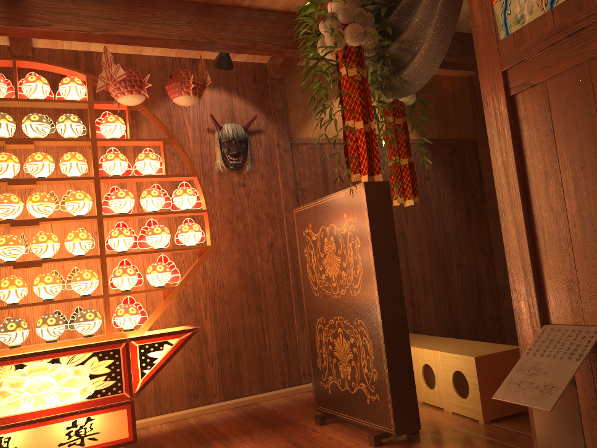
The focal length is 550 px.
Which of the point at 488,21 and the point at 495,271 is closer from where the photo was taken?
the point at 488,21

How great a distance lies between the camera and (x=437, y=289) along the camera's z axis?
15.3 feet

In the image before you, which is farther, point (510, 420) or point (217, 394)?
point (217, 394)

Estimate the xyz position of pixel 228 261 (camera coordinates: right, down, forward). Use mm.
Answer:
(-505, 275, 4006)

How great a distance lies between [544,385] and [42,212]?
2.61 meters

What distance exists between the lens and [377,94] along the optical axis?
9.50 feet

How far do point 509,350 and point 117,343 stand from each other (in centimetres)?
205

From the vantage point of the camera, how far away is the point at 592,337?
1.67 m

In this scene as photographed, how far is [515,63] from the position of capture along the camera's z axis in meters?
1.93

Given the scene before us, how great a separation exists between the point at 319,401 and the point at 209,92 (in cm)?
236

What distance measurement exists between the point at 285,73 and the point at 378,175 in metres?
1.78

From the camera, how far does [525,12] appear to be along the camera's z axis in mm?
1866

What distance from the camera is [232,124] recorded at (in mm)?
4090

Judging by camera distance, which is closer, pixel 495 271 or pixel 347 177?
pixel 347 177

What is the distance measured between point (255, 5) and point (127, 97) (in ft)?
3.33

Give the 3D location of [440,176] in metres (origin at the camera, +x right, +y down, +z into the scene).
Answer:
(1.28, -0.43, 4.83)

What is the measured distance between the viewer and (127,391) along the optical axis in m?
2.94

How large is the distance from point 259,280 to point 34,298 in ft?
4.78

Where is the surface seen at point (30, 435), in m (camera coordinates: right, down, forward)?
(-1.30, 1.03, 2.76)

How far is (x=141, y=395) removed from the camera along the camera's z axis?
12.1 feet

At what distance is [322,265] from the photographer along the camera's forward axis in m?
3.02

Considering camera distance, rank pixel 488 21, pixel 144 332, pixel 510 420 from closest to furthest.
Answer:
pixel 488 21, pixel 510 420, pixel 144 332

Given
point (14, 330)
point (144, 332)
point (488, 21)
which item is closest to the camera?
point (488, 21)
